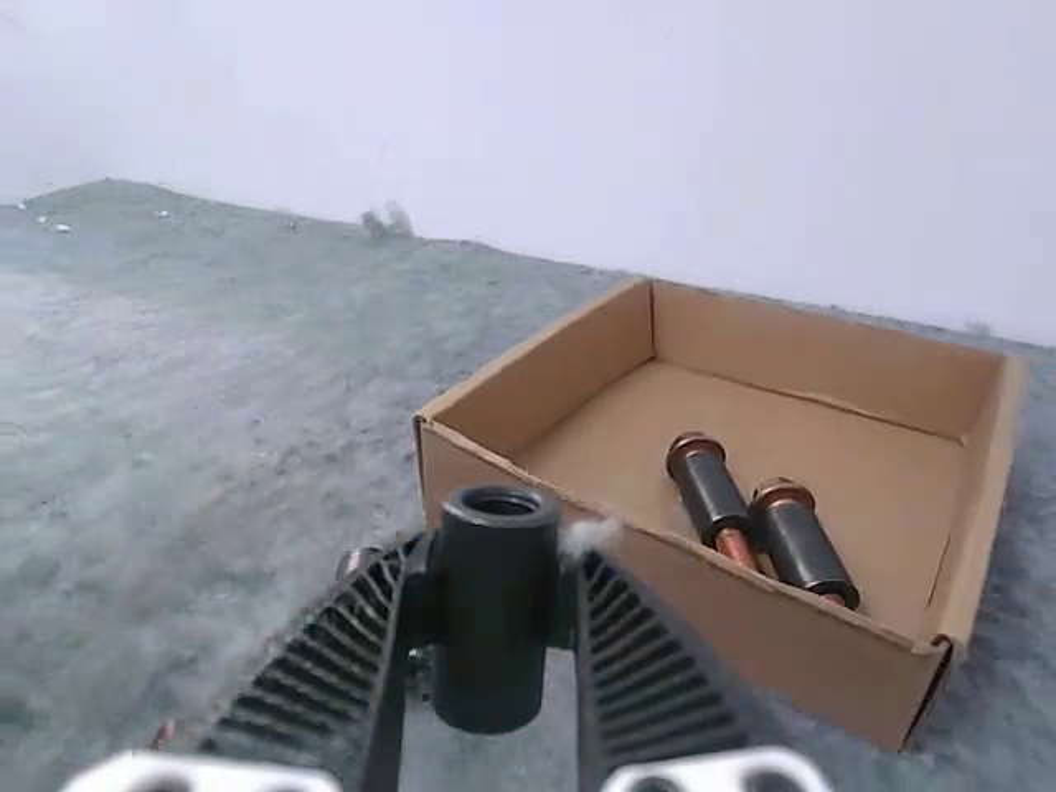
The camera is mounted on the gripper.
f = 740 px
* **the upright black sleeve at (492,599) aperture needed (meters):** 0.02
* **farther object (the cardboard box at (545,388) | the upright black sleeve at (492,599)):** cardboard box
* **the upright black sleeve at (492,599) major axis length (meters):** 0.04
